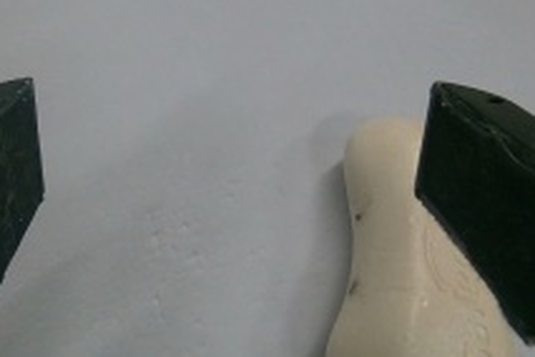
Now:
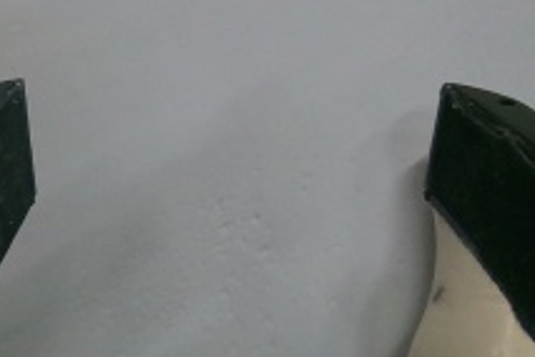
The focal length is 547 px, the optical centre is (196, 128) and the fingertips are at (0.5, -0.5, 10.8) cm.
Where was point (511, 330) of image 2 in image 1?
[415, 318]
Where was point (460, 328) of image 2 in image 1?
[371, 318]
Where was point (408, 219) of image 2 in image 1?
[328, 219]
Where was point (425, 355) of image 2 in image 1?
[342, 345]
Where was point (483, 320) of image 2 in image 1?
[390, 309]
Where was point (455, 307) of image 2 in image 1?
[367, 299]
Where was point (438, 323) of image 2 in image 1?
[352, 314]
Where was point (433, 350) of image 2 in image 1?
[348, 340]
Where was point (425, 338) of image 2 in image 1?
[342, 329]
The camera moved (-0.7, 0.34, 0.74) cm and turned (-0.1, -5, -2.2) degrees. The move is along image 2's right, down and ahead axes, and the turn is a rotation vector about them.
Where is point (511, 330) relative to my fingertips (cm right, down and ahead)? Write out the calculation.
Same point in image 1: (415, 318)
Lens distortion: small
Without the rotation = (415, 318) rotated by (0.1, 5, 2.2) degrees = (464, 334)
Parallax in x = 464 - 511 = -47 px
Pixels from centre = 464 - 196 = 268 px
Depth = (focal length · move right - pixels from centre · move ahead) / parallax = (547 · (-0.7) - 268 · 0.74) / (-47) = (-382.9 - 198.32) / (-47) = -581.22 / (-47) = 12.4 cm
Right of the camera = (x - centre x) · depth / focal length = (511 - 196) · 12.4 / 547 = 7.1 cm
Down from the camera = (y - centre y) · depth / focal length = (330 - 128) · 12.4 / 547 = 4.6 cm
Offset = (right, down, depth) - fingertips = (7.1, 4.6, 12.4) - (0.5, -0.5, 10.8) = (6.6, 5.1, 1.6) cm
If I closed now, would that point be between the fingertips? no
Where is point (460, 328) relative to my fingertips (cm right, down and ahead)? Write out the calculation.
Same point in image 1: (371, 318)
Lens distortion: small
Without the rotation = (371, 318) rotated by (0.1, 5, 2.2) degrees = (417, 331)
Parallax in x = 417 - 460 = -43 px
Pixels from centre = 417 - 196 = 221 px
Depth = (focal length · move right - pixels from centre · move ahead) / parallax = (547 · (-0.7) - 221 · 0.74) / (-43) = (-382.9 - 163.54) / (-43) = -546.44 / (-43) = 12.7 cm
Right of the camera = (x - centre x) · depth / focal length = (460 - 196) · 12.7 / 547 = 6.1 cm
Down from the camera = (y - centre y) · depth / focal length = (328 - 128) · 12.7 / 547 = 4.6 cm
Offset = (right, down, depth) - fingertips = (6.1, 4.6, 12.7) - (0.5, -0.5, 10.8) = (5.6, 5.1, 1.9) cm
If I closed now, would that point be between the fingertips? no
